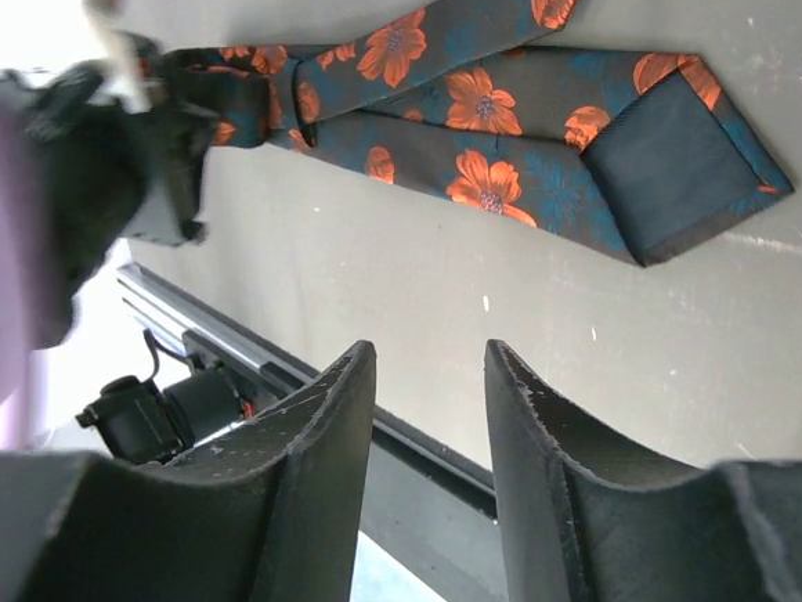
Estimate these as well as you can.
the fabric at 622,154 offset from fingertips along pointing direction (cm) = 9
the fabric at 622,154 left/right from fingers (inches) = 3 right
